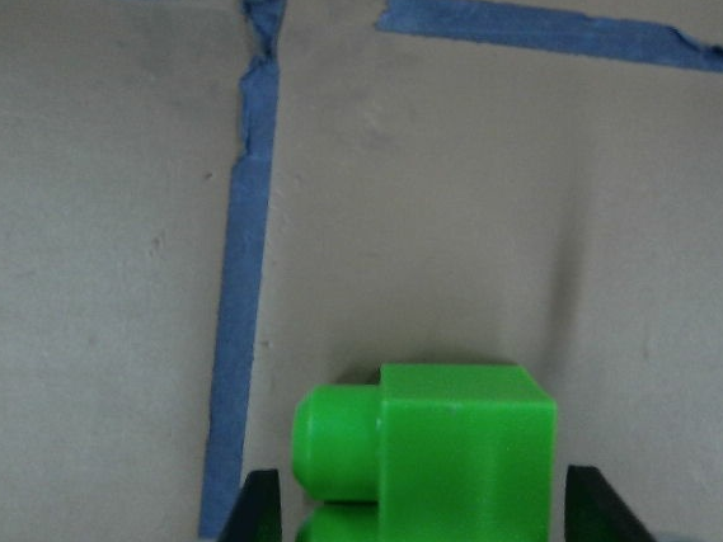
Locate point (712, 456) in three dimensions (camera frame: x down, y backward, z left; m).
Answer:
(0.051, -0.159, -0.096)

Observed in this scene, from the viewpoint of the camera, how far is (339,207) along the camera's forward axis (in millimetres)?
154

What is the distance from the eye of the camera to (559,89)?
0.15 m

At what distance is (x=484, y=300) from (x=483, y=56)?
0.06m

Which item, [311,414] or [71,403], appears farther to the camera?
[71,403]

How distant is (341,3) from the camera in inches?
5.81

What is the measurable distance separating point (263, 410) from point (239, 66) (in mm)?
90

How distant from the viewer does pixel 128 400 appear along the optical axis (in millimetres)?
161

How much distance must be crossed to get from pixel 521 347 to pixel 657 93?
73 mm

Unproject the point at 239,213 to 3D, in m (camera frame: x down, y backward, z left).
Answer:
(-0.015, -0.154, 0.032)

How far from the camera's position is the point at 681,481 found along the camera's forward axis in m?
0.16

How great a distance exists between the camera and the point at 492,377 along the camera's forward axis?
14.4 centimetres

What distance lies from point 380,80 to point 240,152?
0.04 m

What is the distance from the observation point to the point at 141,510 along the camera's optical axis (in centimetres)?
16.5

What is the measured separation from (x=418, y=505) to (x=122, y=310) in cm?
9.1

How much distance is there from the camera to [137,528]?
0.17 metres

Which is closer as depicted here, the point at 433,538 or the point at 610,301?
the point at 433,538

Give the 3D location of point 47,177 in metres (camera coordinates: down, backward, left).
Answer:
(-0.024, -0.155, 0.081)

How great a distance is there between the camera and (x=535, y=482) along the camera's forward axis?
0.409ft

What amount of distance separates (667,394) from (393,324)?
0.08 metres

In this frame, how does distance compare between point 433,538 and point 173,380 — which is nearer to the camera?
point 433,538
